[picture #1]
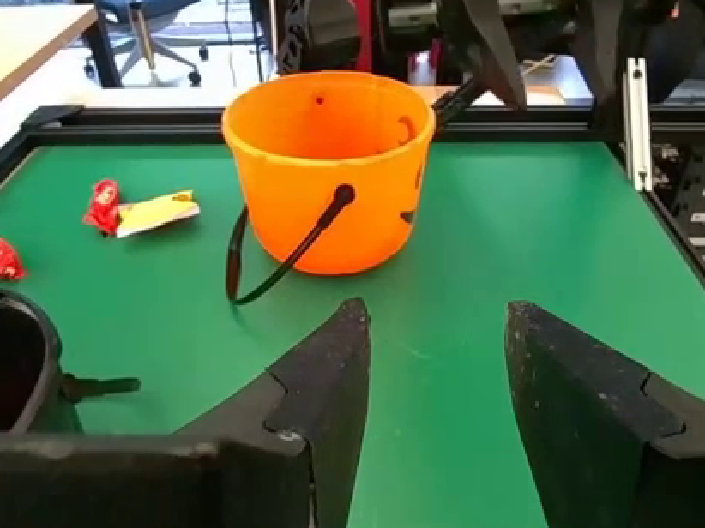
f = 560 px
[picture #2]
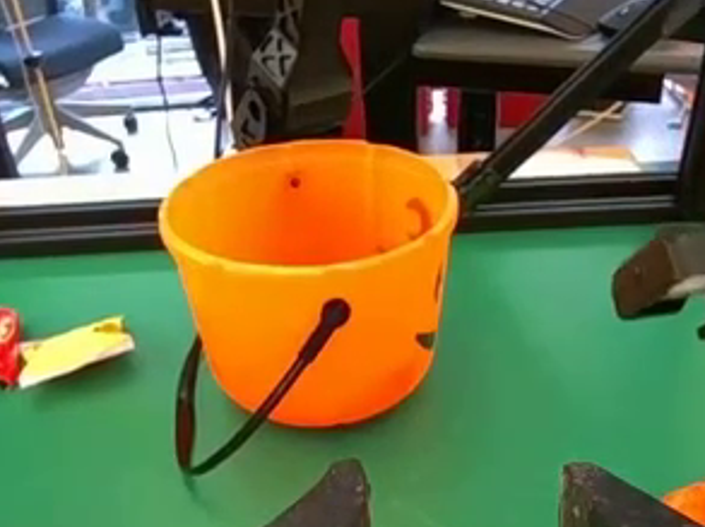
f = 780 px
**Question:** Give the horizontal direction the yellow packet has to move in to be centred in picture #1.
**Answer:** Right

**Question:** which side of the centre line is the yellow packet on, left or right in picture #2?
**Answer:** Left

